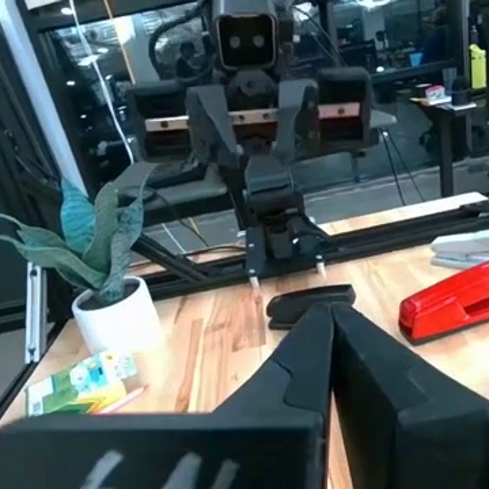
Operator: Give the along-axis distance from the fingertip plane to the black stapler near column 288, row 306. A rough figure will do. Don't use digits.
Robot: thirty-nine centimetres
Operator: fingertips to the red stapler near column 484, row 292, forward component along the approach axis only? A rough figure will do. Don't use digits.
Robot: thirty-four centimetres
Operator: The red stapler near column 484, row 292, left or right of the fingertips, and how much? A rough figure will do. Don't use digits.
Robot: twenty centimetres right
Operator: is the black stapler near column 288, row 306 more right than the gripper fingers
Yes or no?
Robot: no
